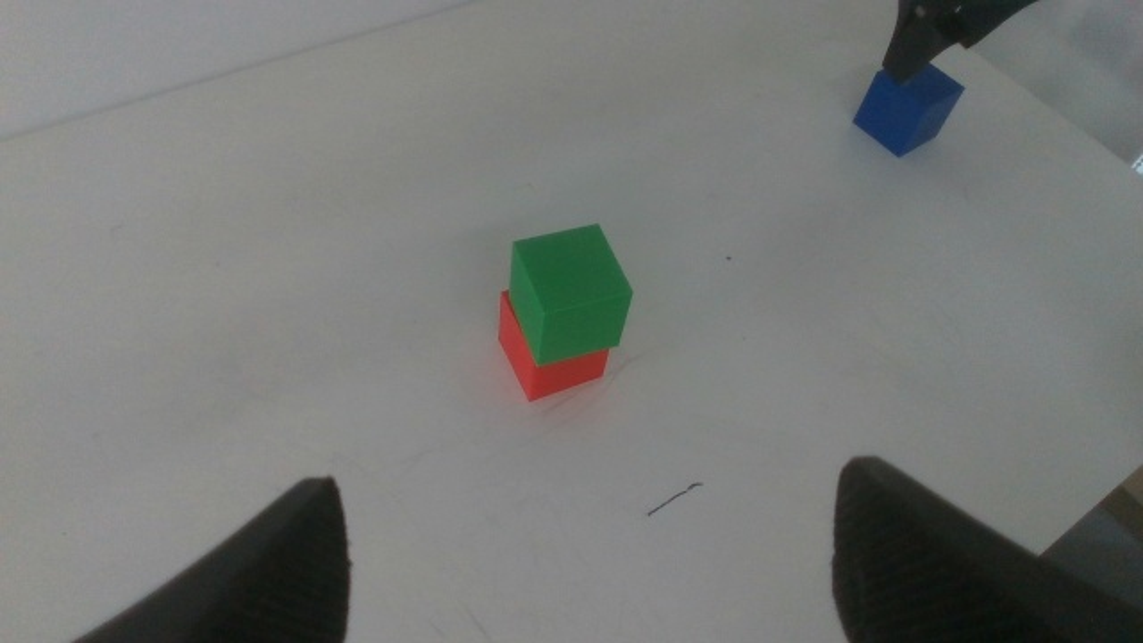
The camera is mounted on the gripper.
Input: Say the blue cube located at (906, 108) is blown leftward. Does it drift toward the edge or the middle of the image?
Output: the middle
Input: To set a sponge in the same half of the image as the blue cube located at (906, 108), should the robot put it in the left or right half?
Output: right
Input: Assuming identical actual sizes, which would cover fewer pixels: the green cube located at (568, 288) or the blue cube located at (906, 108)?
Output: the blue cube
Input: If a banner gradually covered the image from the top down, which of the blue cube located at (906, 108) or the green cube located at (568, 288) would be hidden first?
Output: the blue cube
